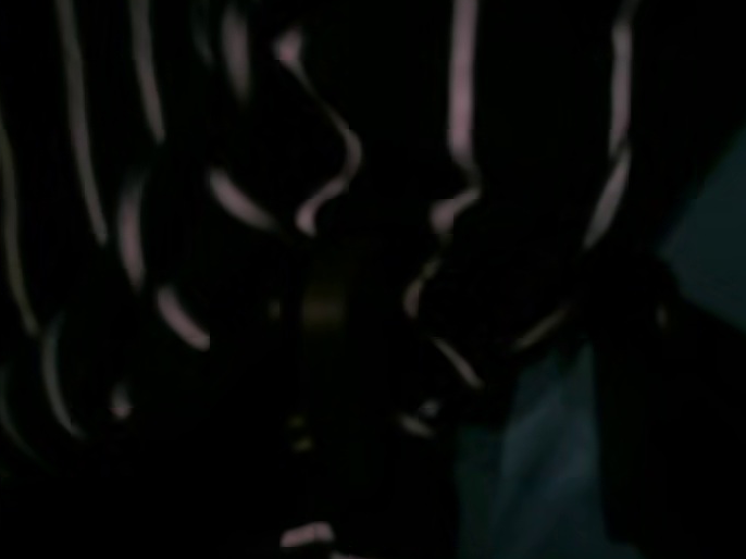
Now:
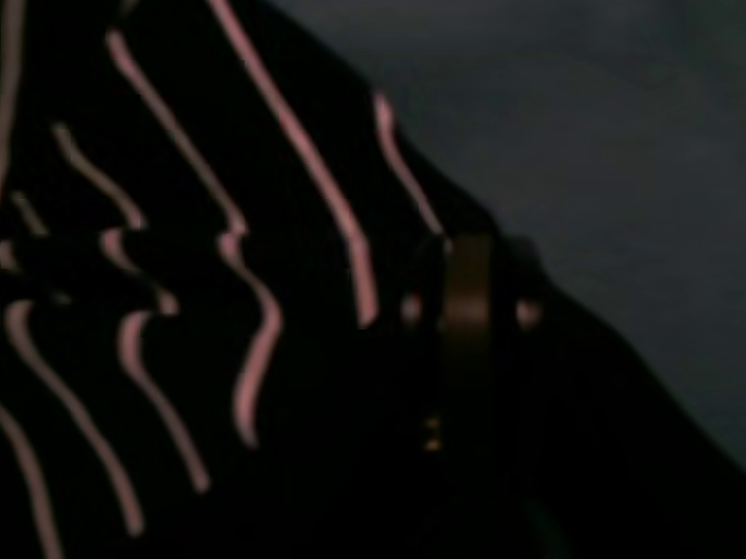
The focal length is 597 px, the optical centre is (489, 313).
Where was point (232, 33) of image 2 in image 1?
out of view
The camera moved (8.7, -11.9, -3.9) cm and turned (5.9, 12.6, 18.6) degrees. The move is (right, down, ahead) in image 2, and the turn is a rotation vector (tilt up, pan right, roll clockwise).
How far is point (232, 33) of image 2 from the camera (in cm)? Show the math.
In image 1: out of view, so can't triangulate
Estimated depth: about 13.7 cm
